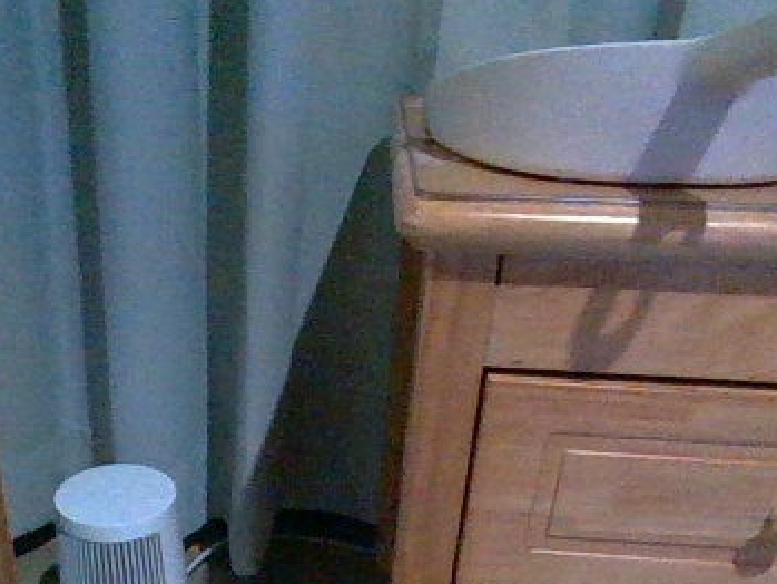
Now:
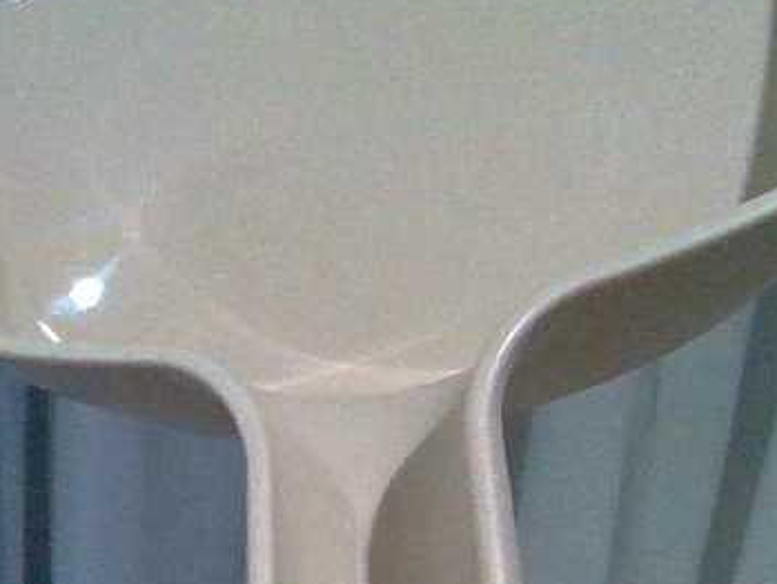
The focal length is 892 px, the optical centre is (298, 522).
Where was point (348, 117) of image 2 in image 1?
out of view
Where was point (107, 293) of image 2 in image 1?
out of view
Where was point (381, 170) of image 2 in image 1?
out of view
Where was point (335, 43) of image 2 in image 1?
out of view
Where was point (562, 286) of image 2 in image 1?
moved
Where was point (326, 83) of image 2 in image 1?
out of view
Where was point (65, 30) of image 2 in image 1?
out of view
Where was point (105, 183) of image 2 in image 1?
out of view
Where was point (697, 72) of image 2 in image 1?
out of view
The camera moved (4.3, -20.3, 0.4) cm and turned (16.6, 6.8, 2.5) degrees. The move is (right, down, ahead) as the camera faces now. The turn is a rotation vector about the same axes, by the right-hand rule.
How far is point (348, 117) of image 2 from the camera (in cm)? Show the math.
Same point in image 1: out of view, so can't triangulate
Estimated depth ≈ 18.8 cm
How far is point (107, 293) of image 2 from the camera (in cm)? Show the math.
Same point in image 1: out of view, so can't triangulate
Estimated depth ≈ 19.4 cm
